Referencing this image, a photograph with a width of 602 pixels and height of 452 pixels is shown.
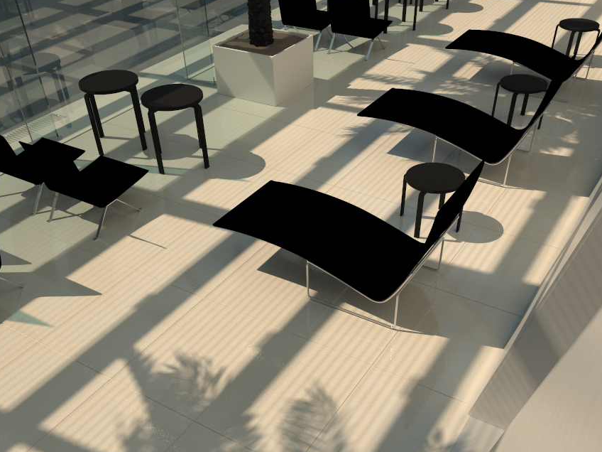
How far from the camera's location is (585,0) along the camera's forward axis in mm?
12709

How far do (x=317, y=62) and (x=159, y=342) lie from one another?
651cm

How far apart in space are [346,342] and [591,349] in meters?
3.98

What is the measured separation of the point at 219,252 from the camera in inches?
235

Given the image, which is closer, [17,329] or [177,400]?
[177,400]

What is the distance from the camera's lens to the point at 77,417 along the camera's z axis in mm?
4260

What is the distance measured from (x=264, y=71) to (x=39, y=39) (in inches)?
108

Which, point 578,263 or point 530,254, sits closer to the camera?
point 578,263

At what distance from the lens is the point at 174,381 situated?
4.54 m

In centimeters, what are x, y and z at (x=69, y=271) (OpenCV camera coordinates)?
(-215, 42, 577)

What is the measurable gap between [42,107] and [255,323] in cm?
393

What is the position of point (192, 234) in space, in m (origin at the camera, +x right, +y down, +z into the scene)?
(-1.08, 0.09, 6.25)

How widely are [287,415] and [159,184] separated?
3.72 m

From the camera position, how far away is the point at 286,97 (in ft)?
29.7

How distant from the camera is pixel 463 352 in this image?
472 cm

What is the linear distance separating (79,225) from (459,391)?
4181 mm

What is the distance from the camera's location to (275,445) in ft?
13.1

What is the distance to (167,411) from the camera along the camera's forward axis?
4282 millimetres

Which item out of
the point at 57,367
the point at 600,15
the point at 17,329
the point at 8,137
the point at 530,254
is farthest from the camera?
the point at 600,15

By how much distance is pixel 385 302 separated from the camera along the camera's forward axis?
5266 mm

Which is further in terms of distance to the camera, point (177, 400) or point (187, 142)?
point (187, 142)

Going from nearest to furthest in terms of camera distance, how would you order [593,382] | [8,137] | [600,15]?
[593,382], [8,137], [600,15]

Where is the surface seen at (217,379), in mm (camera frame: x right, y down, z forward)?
(-631, 1142, 4547)
